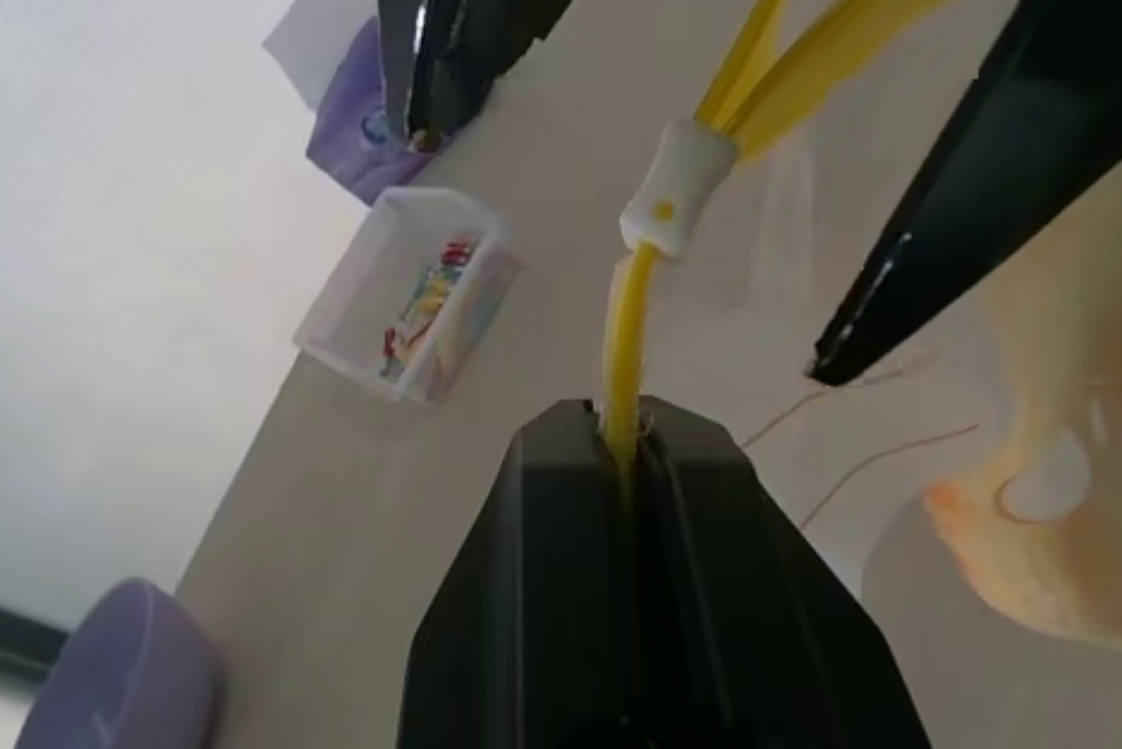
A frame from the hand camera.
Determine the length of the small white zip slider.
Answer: 1.1cm
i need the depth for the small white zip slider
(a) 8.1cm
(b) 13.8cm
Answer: a
